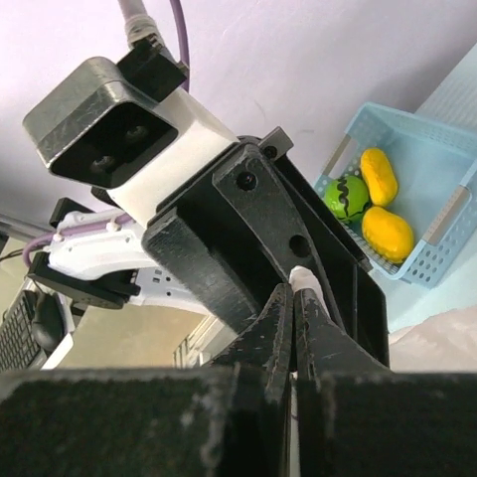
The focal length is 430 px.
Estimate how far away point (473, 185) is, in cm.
52.0
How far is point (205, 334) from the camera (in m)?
1.045
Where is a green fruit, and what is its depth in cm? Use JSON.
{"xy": [345, 198], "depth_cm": 70.6}
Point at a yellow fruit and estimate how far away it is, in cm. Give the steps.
Pixel: (386, 229)
Opposite edges: (375, 249), (399, 217)
Size in pixels = √((399 − 375)² + (249 − 217)²) = 40 px
Real size ≈ 6.0 cm
Depth = focal length × real size ÷ size in pixels = 430 × 6.0 ÷ 40 = 64.5 cm
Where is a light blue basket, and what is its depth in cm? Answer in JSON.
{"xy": [450, 171], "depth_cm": 63.9}
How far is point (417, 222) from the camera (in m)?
0.651
